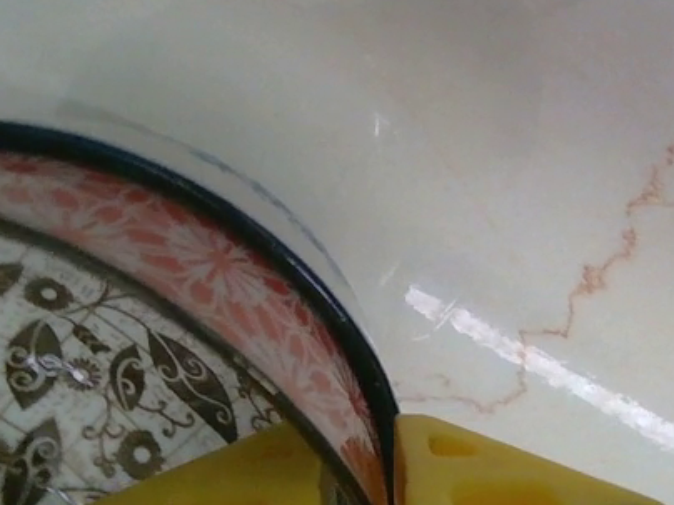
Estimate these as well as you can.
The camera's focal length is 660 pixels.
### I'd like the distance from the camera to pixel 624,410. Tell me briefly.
16.0 centimetres or so.

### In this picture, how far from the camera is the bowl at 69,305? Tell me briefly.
13.9 centimetres, roughly.

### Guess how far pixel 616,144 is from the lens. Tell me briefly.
Looks like 13.0 centimetres.

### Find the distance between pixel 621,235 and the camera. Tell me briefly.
Approximately 13.9 centimetres.

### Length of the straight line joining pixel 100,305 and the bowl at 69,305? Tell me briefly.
~0.7 centimetres

